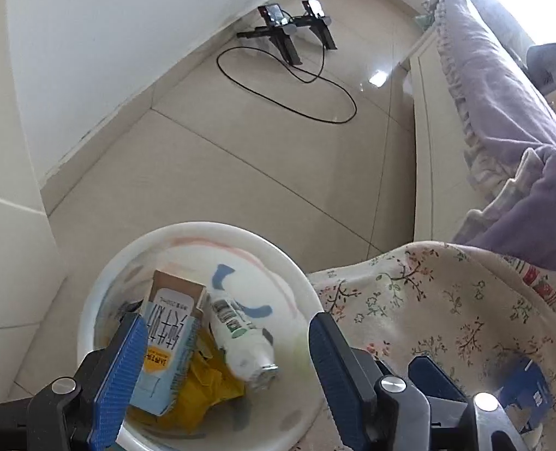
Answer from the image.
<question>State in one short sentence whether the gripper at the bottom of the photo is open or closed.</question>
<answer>The gripper is open.</answer>
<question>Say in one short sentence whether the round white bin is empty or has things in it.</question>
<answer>The round white bin has things in it.</answer>
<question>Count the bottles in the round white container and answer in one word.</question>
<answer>One</answer>
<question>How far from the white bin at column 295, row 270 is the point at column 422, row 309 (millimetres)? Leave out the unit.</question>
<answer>144</answer>
